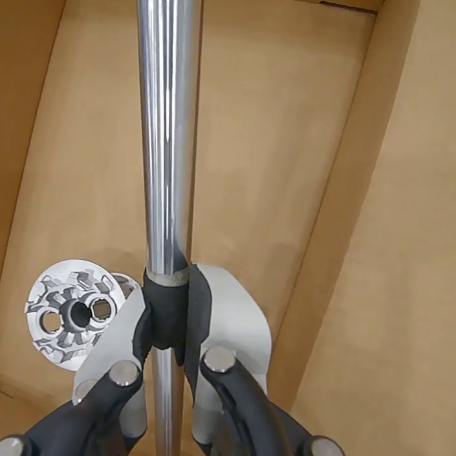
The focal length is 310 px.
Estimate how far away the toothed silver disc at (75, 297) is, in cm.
15.8
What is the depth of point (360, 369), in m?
0.116
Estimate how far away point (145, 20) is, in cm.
6.9
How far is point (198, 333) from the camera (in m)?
0.100
